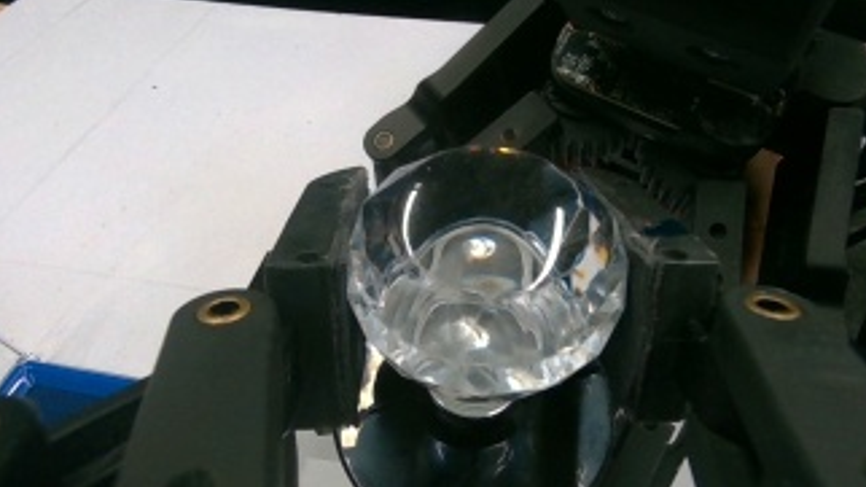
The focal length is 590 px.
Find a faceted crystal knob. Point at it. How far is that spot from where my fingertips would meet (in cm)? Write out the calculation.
Where the fingertips would meet: pixel (464, 230), depth ≈ 10.8 cm
Faceted crystal knob: pixel (482, 197), depth ≈ 8.9 cm
Forward = object depth − fingertip depth = 8.9 − 10.8 = -1.9 cm
Right of the fingertips ≈ 0.2 cm
Down from the fingertips ≈ -0.4 cm
Distance = √(forward² + right² + down²) = √((-1.9)² + 0.2² + (-0.4)²) = 2.0 cm
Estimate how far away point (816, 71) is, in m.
0.117
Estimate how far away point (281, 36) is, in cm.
42.0
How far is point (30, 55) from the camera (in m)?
0.397
